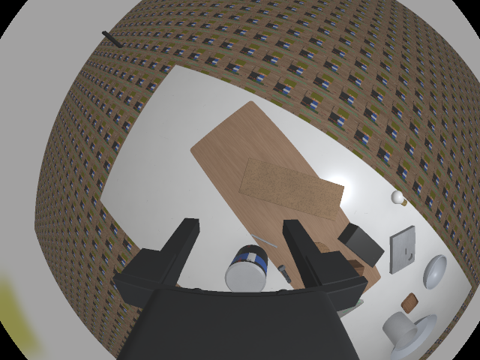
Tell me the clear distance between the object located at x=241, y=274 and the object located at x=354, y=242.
~16.7 centimeters.
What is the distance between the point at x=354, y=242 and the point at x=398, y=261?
~20.4 centimeters.
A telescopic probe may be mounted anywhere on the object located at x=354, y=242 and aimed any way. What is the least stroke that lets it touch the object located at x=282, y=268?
~13.6 centimeters.
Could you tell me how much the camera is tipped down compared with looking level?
~79°.
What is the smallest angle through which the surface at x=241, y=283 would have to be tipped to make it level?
~0°.
